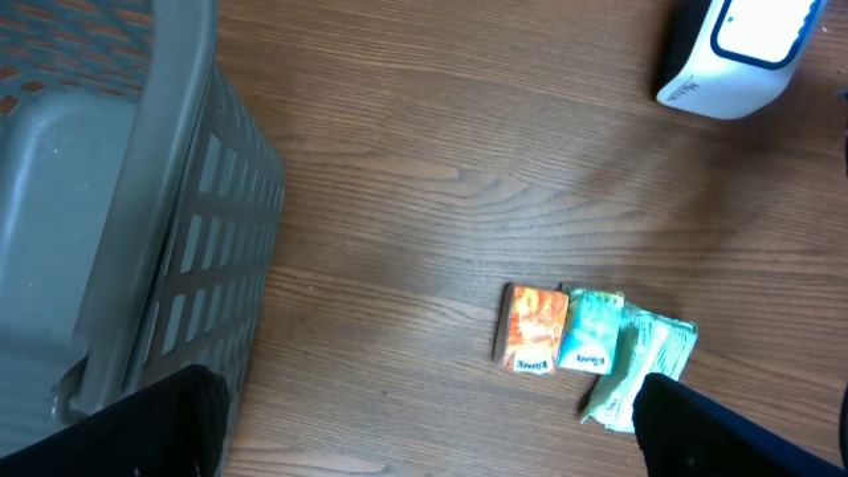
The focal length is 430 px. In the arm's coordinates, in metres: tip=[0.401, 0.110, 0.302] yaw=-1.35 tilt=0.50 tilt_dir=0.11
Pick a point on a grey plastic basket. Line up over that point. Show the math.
Grey plastic basket: pixel (142, 167)
Where the gripper would land: (404, 289)
Error right in the image ~ -0.075 m
Error up in the image ~ 0.054 m
Image right, in the arm's axes = (cos(yaw), sin(yaw)) = (cos(-1.35), sin(-1.35)) = (0.219, -0.976)
Image up, in the arm's axes = (-sin(yaw), cos(yaw)) = (0.976, 0.219)
Move = error right * image right + error up * image up = -0.075 * (0.219, -0.976) + 0.054 * (0.976, 0.219) = (0.036, 0.085) m
Goal = tip + move = (0.401, 0.110) + (0.036, 0.085) = (0.437, 0.195) m
Distance to move = sqrt(0.036**2 + 0.085**2) = 0.092 m
Lined up before moving (within 0.02 m)? 0.092 >= 0.02, so no
